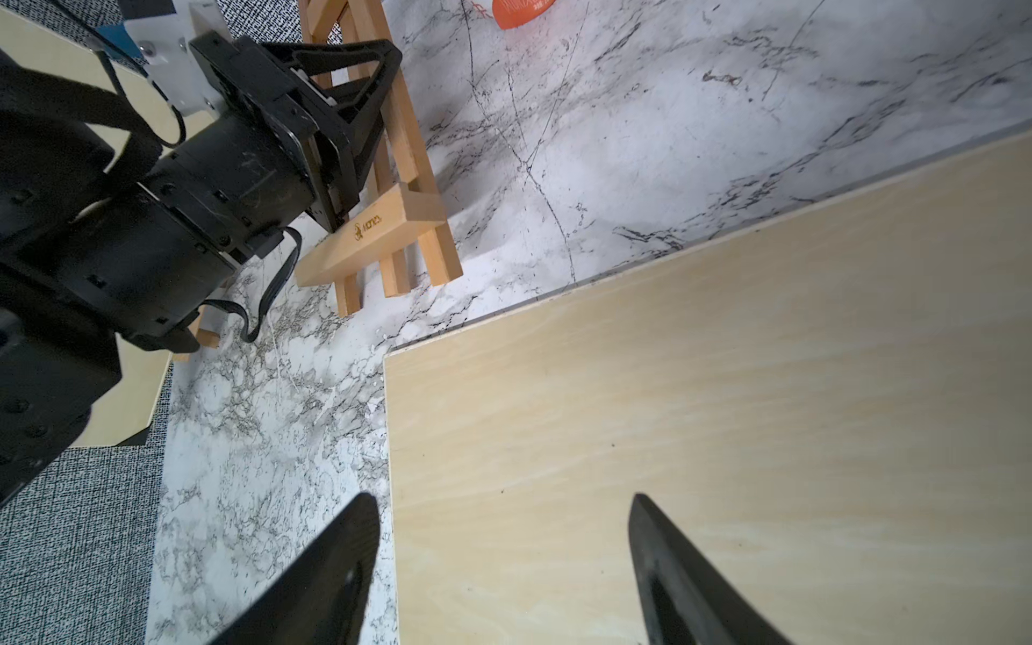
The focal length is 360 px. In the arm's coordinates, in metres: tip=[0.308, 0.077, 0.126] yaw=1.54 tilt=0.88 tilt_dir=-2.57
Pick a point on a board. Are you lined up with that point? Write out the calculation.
Board: at (790, 379)
Spot straight below the gripper: (629, 462)
Gap right in the picture ~ 0.070 m
Gap up in the picture ~ 0.037 m
Picture right, in the arm's axes = (cos(yaw), sin(yaw)) = (cos(1.54), sin(1.54)) = (0.031, 1.000)
Picture up, in the arm's axes = (-sin(yaw), cos(yaw)) = (-1.000, 0.031)
Move = gap right * picture right + gap up * picture up = 0.070 * (0.031, 1.000) + 0.037 * (-1.000, 0.031) = (-0.035, 0.071) m
Target = tip + move = (0.308, 0.077) + (-0.035, 0.071) = (0.273, 0.148) m
Distance to move = sqrt((-0.035)**2 + 0.071**2) = 0.079 m
Lined up (within 0.02 m)? 0.079 >= 0.02, so no
